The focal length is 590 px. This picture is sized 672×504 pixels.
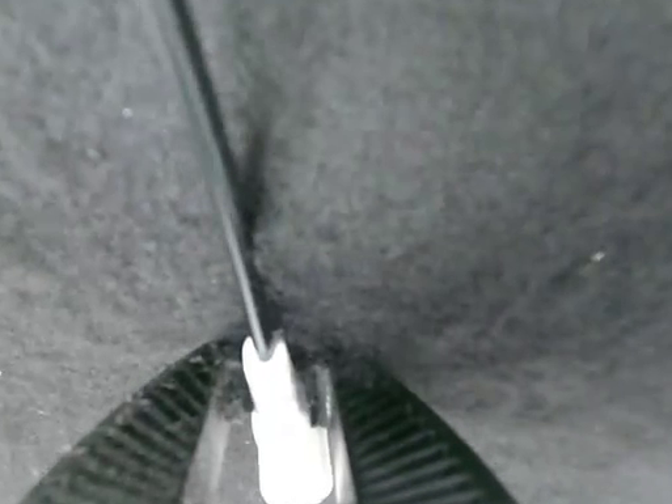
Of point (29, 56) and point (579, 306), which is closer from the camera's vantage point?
point (29, 56)

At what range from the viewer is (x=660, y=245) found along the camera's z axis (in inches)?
3.70

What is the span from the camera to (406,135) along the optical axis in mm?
84

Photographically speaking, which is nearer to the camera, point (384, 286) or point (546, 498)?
point (384, 286)

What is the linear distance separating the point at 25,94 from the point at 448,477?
8.5cm

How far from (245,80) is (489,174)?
37 millimetres

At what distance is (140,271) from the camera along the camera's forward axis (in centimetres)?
11.0

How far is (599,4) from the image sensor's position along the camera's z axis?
0.229 ft

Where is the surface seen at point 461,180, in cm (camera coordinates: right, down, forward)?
(1.8, -1.1, 8.9)

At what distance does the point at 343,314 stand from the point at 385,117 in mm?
42

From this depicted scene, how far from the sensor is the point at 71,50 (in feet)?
0.27

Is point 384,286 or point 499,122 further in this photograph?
point 384,286

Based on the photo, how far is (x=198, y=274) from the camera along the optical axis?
10.9 centimetres

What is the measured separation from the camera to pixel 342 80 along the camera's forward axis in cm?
7.9

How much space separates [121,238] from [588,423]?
0.10 meters

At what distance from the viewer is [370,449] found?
9.6cm

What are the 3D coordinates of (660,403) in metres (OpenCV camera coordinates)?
(0.064, 0.030, 0.121)
